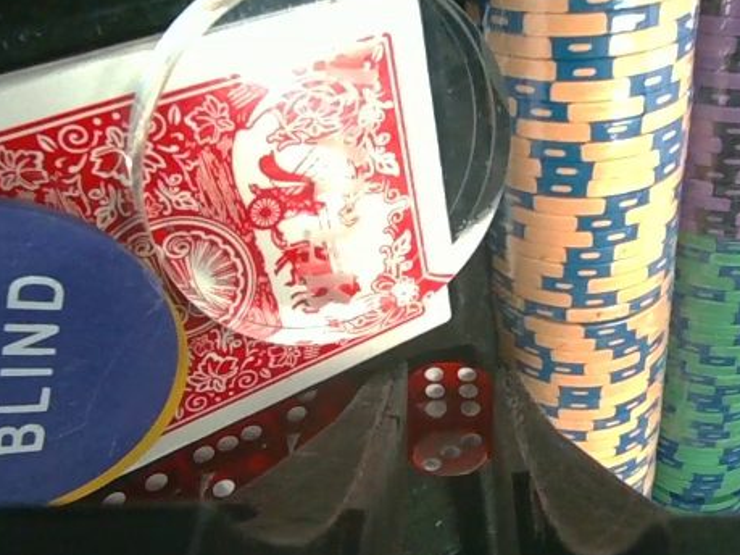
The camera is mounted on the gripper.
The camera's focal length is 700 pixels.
How far away from the viewer does pixel (189, 386) sit in centimeters? Answer in JSON. -> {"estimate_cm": 12}
How far is pixel (726, 441) located from pixel (476, 176) in centimeters? Answer in JSON. -> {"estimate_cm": 12}
Quick one: depth of pixel (368, 363) in centimeters? Answer in JSON. -> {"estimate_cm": 14}
is pixel (529, 192) closer than 5cm to the camera
Answer in JSON. -> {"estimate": false}
